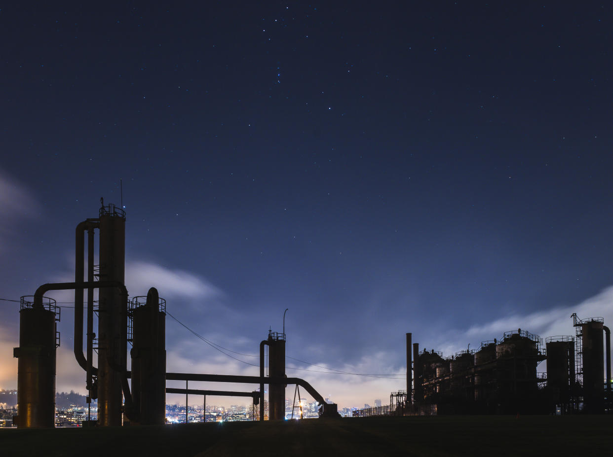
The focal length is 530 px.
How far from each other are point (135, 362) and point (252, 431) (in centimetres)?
2158

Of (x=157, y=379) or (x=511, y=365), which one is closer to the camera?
(x=157, y=379)

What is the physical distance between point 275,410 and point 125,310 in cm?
2941

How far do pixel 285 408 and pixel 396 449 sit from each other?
55.7 metres

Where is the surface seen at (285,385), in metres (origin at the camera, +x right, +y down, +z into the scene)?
(-2.60, 19.03, 63.84)

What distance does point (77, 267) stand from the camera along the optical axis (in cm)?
4459

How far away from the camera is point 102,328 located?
43719 millimetres

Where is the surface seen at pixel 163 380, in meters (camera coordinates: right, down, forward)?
(-10.75, 11.44, 39.62)

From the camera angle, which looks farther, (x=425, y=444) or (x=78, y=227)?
(x=78, y=227)

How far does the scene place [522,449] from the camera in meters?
11.7

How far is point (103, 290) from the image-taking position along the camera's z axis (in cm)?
4422

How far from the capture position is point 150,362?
38031 mm

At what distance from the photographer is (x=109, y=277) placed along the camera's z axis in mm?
44094

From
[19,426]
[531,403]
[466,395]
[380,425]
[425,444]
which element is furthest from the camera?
[466,395]

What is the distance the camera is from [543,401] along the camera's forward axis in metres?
62.7

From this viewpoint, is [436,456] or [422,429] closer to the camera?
[436,456]

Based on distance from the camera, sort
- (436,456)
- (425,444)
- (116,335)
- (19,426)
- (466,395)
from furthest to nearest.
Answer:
(466,395)
(116,335)
(19,426)
(425,444)
(436,456)

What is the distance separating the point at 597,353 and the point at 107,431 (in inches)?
2723

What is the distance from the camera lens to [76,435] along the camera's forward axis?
1728 centimetres

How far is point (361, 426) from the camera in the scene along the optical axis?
21766mm

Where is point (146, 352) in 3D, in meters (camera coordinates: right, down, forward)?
(-11.52, 8.97, 38.00)

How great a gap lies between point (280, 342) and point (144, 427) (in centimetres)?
4180

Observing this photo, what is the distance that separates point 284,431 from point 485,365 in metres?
57.3
